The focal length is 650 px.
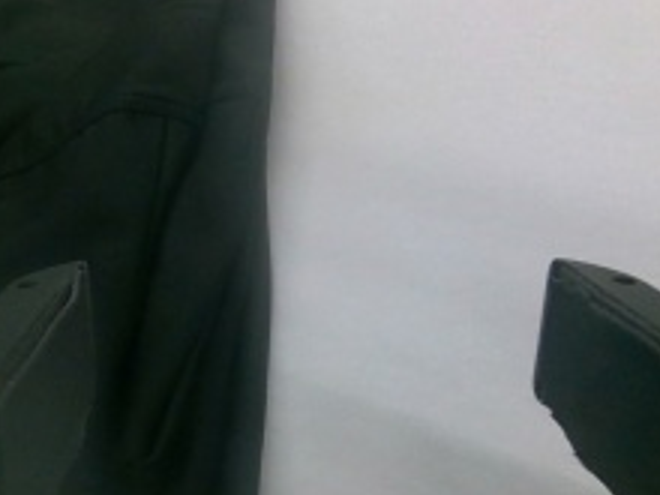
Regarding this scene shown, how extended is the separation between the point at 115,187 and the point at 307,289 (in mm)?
64

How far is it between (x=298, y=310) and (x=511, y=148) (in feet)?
0.25

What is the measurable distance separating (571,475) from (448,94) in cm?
11.3

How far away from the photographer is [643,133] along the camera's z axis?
18.9 cm

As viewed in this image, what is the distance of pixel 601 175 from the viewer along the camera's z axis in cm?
18.2

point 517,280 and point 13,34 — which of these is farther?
point 13,34

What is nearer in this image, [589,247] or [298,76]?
[589,247]

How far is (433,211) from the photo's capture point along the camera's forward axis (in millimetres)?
184

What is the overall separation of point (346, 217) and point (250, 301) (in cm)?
3.7

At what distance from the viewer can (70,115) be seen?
0.666 ft

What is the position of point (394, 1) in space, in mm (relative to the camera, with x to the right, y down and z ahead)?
(21, -84, 229)

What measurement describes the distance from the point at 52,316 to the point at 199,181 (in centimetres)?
11.0

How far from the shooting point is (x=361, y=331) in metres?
0.17

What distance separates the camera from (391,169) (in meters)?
0.19

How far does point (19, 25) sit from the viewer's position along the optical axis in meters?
0.23

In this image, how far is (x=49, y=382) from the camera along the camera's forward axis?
74 millimetres

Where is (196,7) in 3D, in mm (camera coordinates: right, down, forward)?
(-46, -82, 219)

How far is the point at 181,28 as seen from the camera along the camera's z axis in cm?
21.5

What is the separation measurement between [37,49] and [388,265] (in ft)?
0.48

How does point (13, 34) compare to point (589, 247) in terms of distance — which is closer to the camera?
point (589, 247)

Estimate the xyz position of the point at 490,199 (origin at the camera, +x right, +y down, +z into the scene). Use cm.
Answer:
(4.3, -1.3, 18.3)
